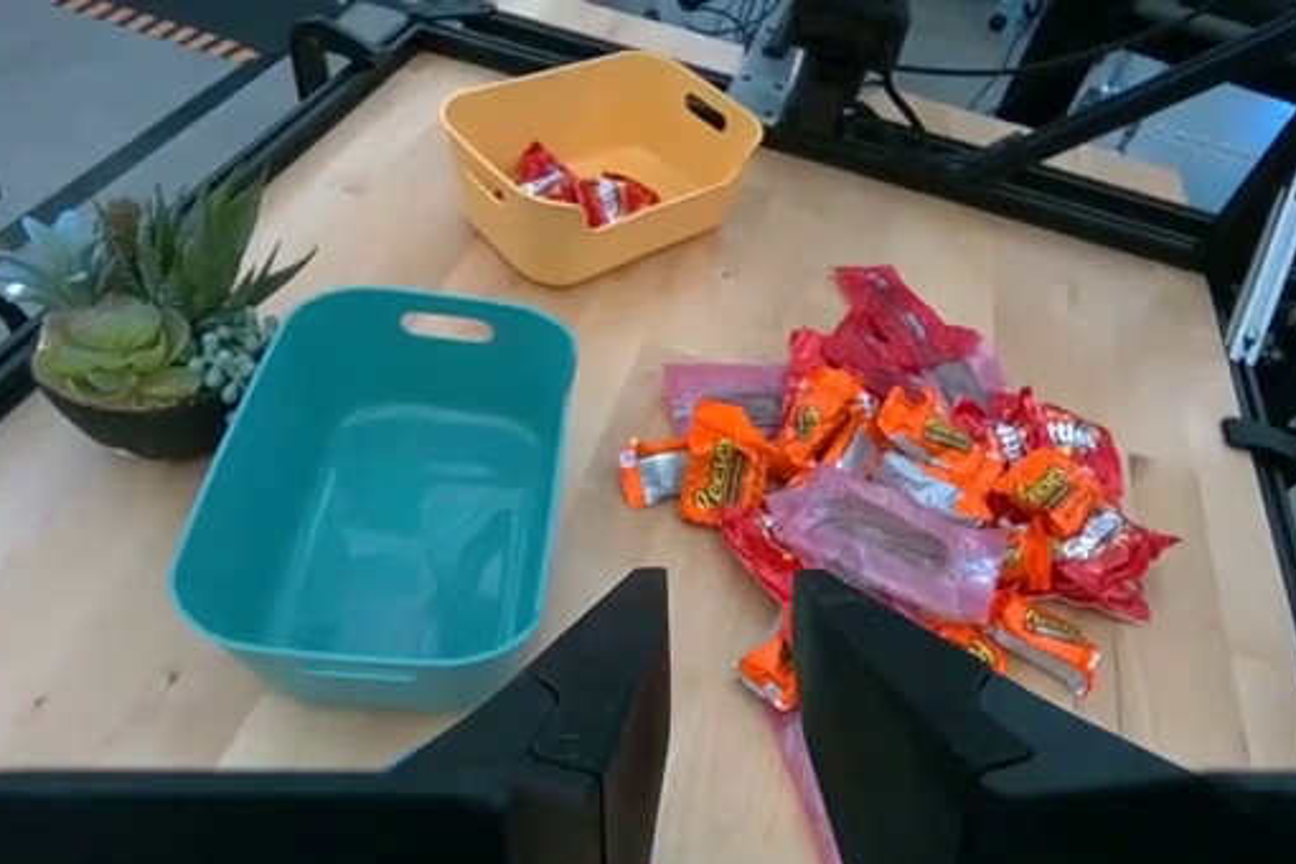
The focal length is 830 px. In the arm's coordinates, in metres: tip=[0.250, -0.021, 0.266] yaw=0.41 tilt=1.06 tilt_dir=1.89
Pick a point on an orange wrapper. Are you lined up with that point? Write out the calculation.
Orange wrapper: pixel (1030, 631)
Going straight down, the gripper lands: below the image
Offset right in the image ≈ 0.220 m
Offset up in the image ≈ 0.155 m
Image right, in the arm's axes = (cos(yaw), sin(yaw)) = (cos(0.41), sin(0.41)) = (0.917, 0.399)
Image up, in the arm's axes = (-sin(yaw), cos(yaw)) = (-0.399, 0.917)
Move = offset right × image right + offset up × image up = 0.220 × (0.917, 0.399) + 0.155 × (-0.399, 0.917) = (0.140, 0.230) m
Goal = tip + move = (0.250, -0.021) + (0.140, 0.230) = (0.390, 0.209) m
Distance to move = √(0.140² + 0.230²) = 0.269 m
Lined up (within 0.02 m)? 0.269 ≥ 0.02, so no
